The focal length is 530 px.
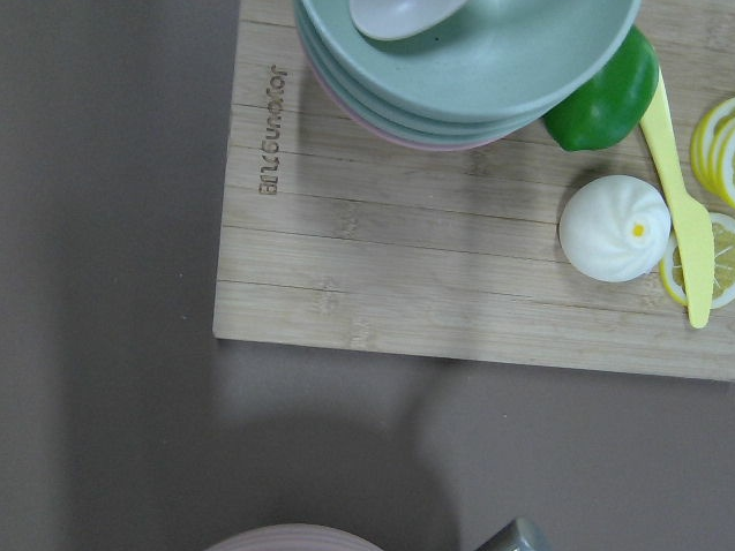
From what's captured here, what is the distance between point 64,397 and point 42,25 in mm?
214

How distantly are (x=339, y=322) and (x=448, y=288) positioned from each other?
0.218ft

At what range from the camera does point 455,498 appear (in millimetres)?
343

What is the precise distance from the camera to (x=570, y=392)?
34.2 cm

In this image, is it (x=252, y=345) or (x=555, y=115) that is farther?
(x=252, y=345)

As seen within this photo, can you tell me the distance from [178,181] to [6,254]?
10.7cm

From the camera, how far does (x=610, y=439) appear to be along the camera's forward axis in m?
0.348

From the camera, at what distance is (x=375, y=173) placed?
0.994ft

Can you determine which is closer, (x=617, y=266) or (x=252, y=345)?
(x=617, y=266)

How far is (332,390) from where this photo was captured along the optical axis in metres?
0.330

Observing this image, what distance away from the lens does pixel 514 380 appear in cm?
33.8

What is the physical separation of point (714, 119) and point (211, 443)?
35.7cm

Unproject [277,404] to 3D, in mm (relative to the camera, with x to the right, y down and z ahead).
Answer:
(-55, 79, 328)

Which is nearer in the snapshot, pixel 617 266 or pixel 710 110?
pixel 617 266

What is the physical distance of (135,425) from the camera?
323mm

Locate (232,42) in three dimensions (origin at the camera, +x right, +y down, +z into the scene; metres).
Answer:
(-0.078, -0.134, 0.306)

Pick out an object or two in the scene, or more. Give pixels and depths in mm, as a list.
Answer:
- bamboo cutting board [403, 300]: 312 mm

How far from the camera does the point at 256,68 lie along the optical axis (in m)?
0.293
